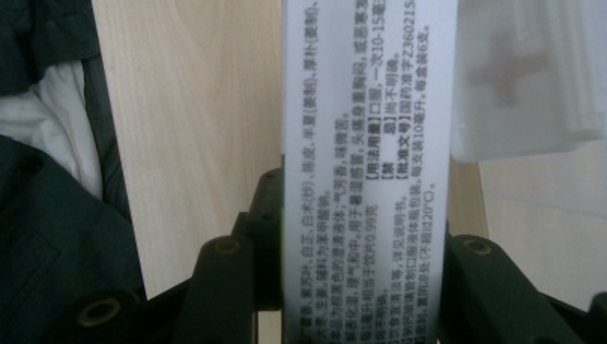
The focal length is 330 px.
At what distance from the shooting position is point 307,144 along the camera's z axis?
0.062 m

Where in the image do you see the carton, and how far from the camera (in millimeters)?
(370, 162), 62 millimeters

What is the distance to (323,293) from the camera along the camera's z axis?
0.067m

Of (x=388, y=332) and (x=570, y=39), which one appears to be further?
(x=570, y=39)

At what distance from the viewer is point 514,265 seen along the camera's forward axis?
67mm

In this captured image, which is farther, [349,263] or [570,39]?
[570,39]

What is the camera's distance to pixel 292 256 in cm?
6.6

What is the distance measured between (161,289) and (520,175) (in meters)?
0.239

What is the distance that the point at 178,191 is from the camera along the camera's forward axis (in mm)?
202

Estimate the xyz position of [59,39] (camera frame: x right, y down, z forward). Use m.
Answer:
(-0.200, -0.109, 0.264)

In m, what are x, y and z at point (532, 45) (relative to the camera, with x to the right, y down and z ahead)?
(0.085, -0.047, 0.120)

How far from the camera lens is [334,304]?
67 millimetres

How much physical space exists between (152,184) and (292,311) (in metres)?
0.163

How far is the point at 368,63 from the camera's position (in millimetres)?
60

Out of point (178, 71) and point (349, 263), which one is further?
point (178, 71)

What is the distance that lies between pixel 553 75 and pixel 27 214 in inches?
13.75

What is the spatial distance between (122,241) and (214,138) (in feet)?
0.473

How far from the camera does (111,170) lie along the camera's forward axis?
28.4cm
